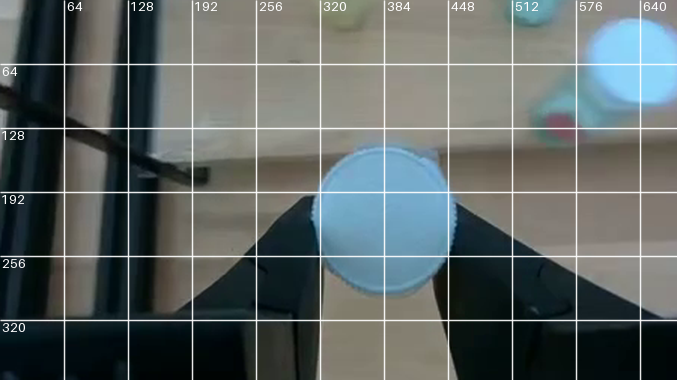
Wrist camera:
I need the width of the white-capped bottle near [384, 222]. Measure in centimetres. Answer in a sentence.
To grasp the white-capped bottle near [384, 222], the gripper must open about 2.6 centimeters.
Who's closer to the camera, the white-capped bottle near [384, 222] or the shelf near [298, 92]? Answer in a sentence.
Out of the white-capped bottle near [384, 222] and the shelf near [298, 92], closest to the camera is the white-capped bottle.
